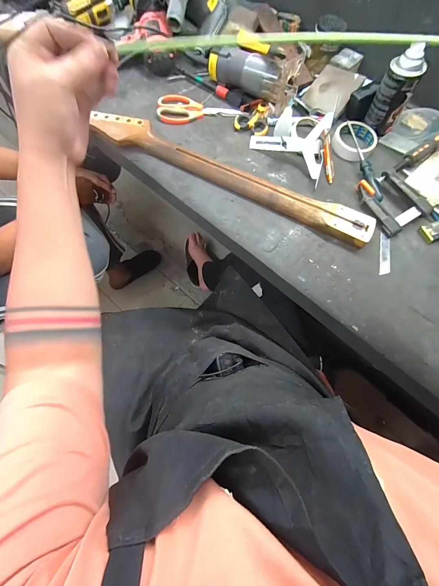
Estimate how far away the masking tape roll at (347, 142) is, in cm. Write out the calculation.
Edge pixels: (331, 140), (378, 140)
Physical size across the view ≈ 10.3 cm
Size in the image = 378 - 331 = 47 px
Focal length ≈ 260 px
Distance from the camera = focal length × physical size / size in the image = 260 × 10.3 / 47 = 57.0 cm
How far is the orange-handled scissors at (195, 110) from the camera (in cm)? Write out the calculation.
Edge pixels: (156, 112), (243, 113)
Physical size across the view ≈ 19.8 cm
Size in the image = √((243 - 156)² + (113 - 112)²) = 87 px
Distance from the camera = focal length × physical size / size in the image = 260 × 19.8 / 87 = 59.2 cm
